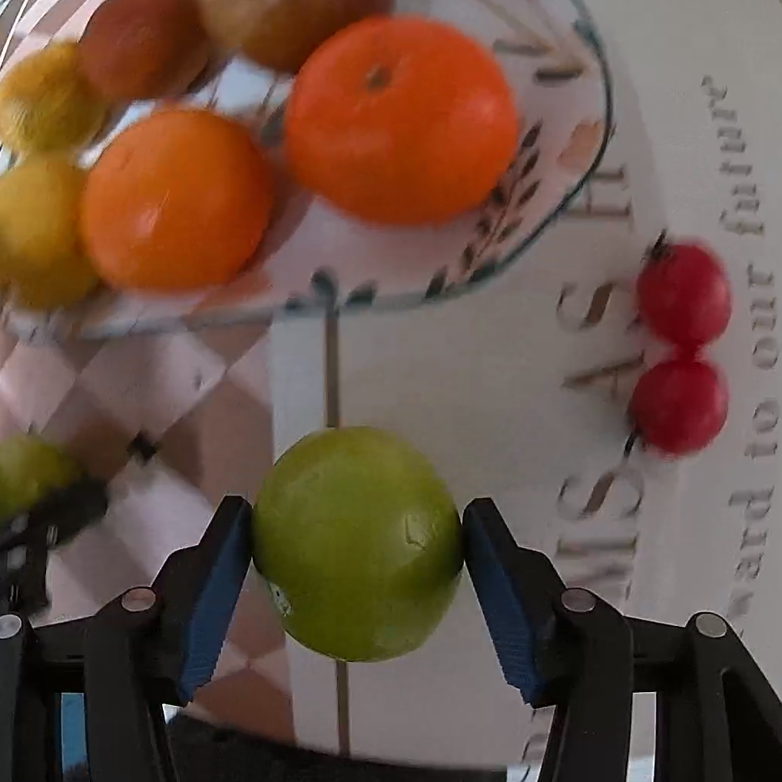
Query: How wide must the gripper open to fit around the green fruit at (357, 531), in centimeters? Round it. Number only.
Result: 5
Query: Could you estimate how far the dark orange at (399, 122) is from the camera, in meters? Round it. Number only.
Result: 0.09
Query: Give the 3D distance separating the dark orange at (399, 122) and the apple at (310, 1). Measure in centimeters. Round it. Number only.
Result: 5
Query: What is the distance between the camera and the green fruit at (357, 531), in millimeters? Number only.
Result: 93
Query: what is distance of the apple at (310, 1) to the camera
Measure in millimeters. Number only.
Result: 98
